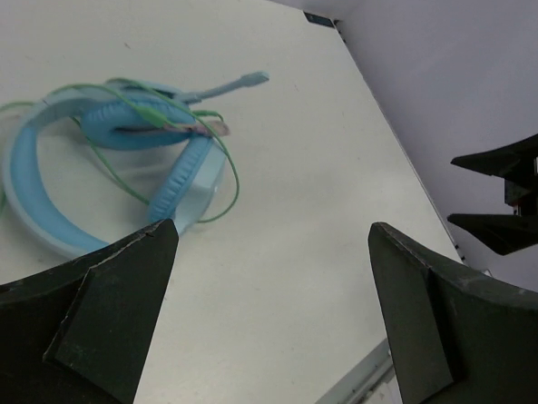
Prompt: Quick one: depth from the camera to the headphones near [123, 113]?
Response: about 34.7 cm

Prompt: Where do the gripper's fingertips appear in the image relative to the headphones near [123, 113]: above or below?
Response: below

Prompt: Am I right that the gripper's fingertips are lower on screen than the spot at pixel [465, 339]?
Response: no

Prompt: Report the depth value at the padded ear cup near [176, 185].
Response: about 34.9 cm

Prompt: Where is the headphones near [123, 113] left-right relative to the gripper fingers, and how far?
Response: left by 15.3 cm

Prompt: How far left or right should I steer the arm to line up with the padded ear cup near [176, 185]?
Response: left by 10.1 cm

